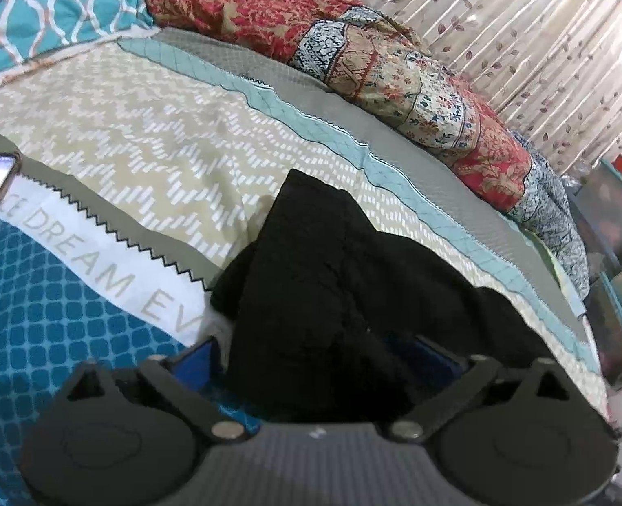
pixel (316, 137) observed depth:
39.5 cm
foreground pick, pixel (413, 98) vs pixel (234, 232):
Pixel (234, 232)
proximity winner pixel (132, 328) vs pixel (312, 133):
Pixel (132, 328)
sensor-to-pixel (430, 218) distance:
43.1 cm
Euclidean pixel (430, 218)–pixel (234, 232):
32.2 cm
measured depth of pixel (242, 49):
47.9 cm
